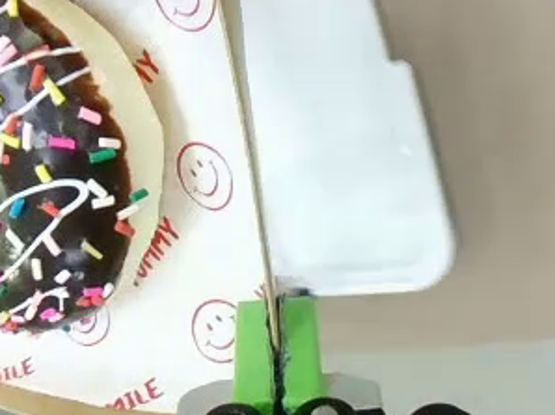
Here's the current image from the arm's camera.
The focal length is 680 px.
> Can you measure the surface at [149, 47] to the surface at [306, 240], in cm?
Around 40.4 cm
> Need depth of the surface at [481, 257] from the camera. Give it in cm.
Around 52.5 cm
> Find which of the surface at [323, 291] and the surface at [45, 32] lies farther from the camera.
The surface at [323, 291]
> Work out which of the surface at [149, 47] and the surface at [403, 276] is closer to the camera.
The surface at [149, 47]
> From where this photo was taken, how far away is the surface at [269, 149], in cm?
Around 54.7 cm
> How far apart, point to point, are the surface at [269, 149] and the surface at [45, 32], in cm?
Around 40.6 cm
